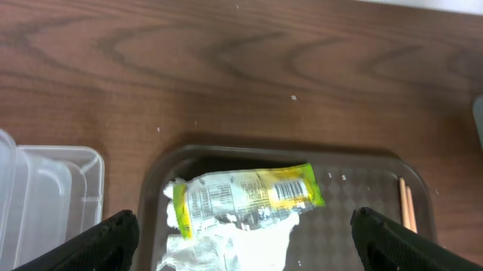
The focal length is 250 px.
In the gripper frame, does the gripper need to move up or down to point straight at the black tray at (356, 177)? down
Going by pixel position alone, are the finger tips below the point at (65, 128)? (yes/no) yes
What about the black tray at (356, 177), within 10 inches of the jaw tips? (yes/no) yes
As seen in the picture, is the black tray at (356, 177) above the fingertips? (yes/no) yes
